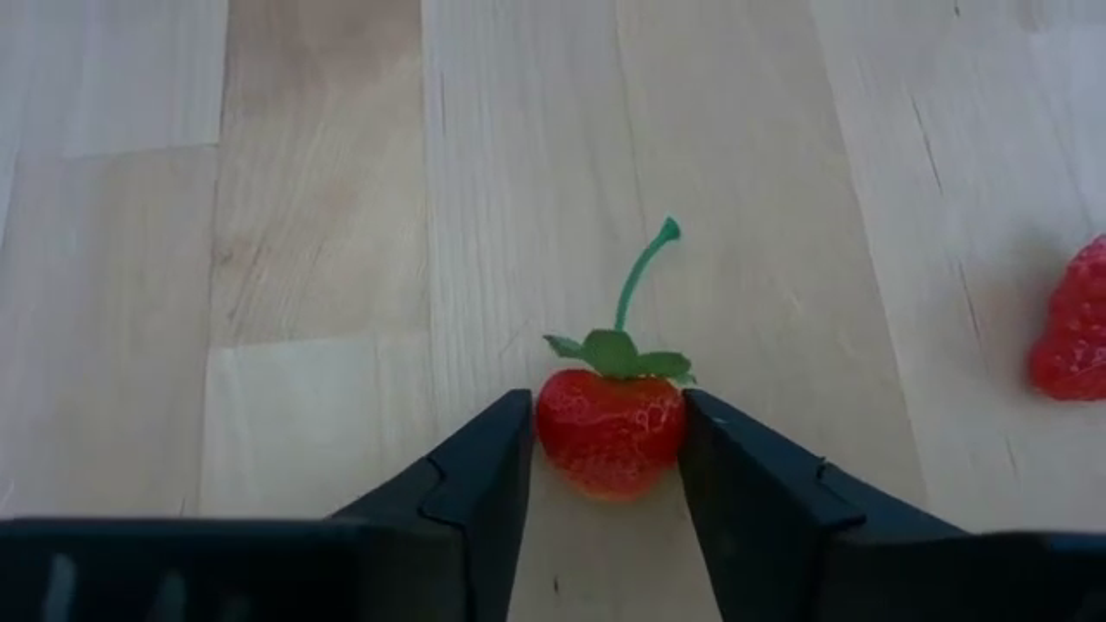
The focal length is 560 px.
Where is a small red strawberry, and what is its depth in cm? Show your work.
Location: (1068, 351)
Opposite edges: (1067, 268), (1067, 399)
Apparent size = 399 - 268 = 131 px
Actual size: about 2.5 cm
Distance = focal length * actual size / apparent size = 560 * 2.5 / 131 = 10.7 cm
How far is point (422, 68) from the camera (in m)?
0.131
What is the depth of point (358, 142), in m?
0.126
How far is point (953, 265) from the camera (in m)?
0.116
